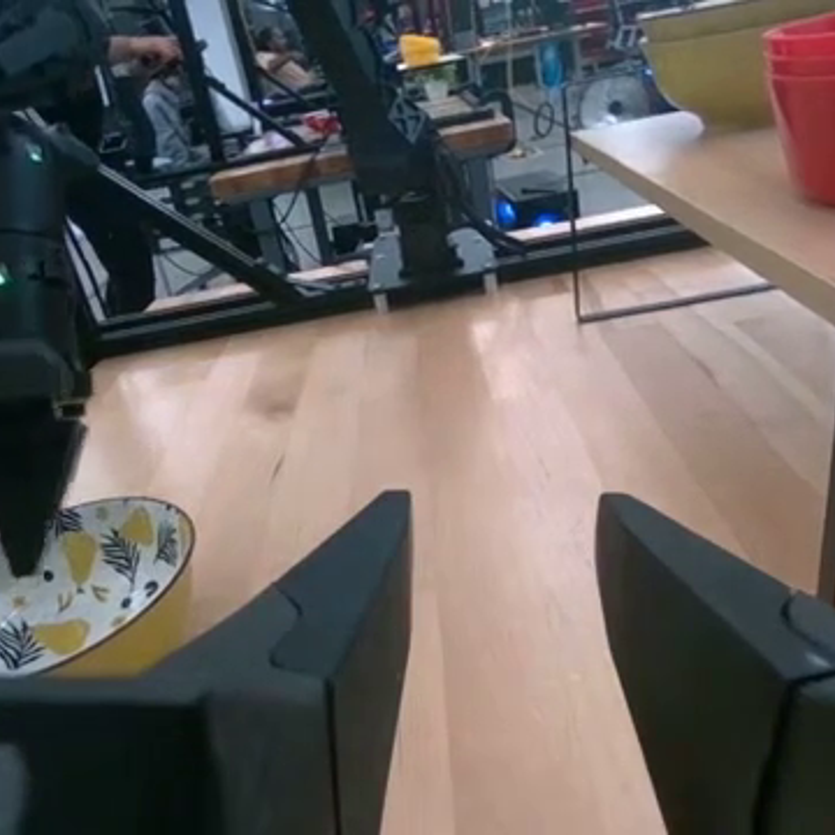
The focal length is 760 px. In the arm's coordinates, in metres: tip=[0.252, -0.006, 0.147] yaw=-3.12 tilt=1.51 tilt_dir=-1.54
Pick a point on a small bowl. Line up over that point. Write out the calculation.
Small bowl: at (708, 68)
Spot straight below the gripper: below the image
Error right in the image ≈ 0.154 m
Error up in the image ≈ 0.384 m
Image right, in the arm's axes = (cos(yaw), sin(yaw)) = (cos(-3.12), sin(-3.12)) = (-1.000, -0.022)
Image up, in the arm's axes = (-sin(yaw), cos(yaw)) = (0.022, -1.000)
Move = error right × image right + error up × image up = 0.154 × (-1.000, -0.022) + 0.384 × (0.022, -1.000) = (-0.146, -0.387) m
New position = tip + move = (0.252, -0.006) + (-0.146, -0.387) = (0.106, -0.393) m
Distance to move = √((-0.146)² + (-0.387)²) = 0.414 m
Lined up to begin with (within 0.02 m)? 0.414 ≥ 0.02, so no
